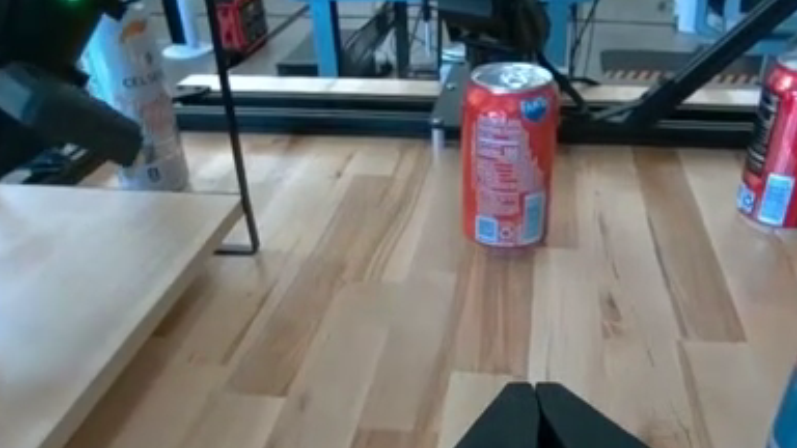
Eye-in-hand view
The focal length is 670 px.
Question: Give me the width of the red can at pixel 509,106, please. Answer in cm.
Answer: 6.1 centimeters

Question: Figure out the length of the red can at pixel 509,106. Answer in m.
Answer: 0.126 meters

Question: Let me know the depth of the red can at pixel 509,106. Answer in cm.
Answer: 43.2 centimeters

